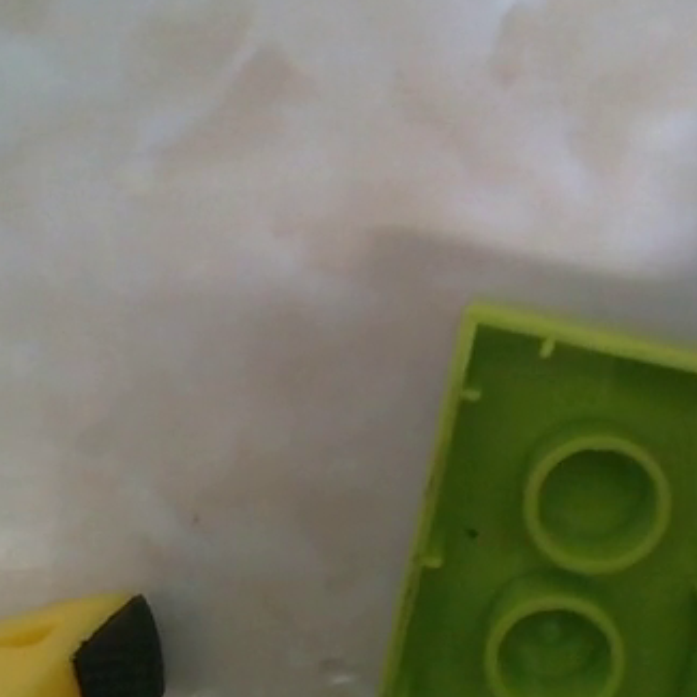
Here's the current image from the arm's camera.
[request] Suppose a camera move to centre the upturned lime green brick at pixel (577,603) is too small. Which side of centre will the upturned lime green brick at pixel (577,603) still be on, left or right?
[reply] right
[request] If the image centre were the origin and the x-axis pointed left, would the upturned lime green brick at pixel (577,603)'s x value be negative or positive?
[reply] negative
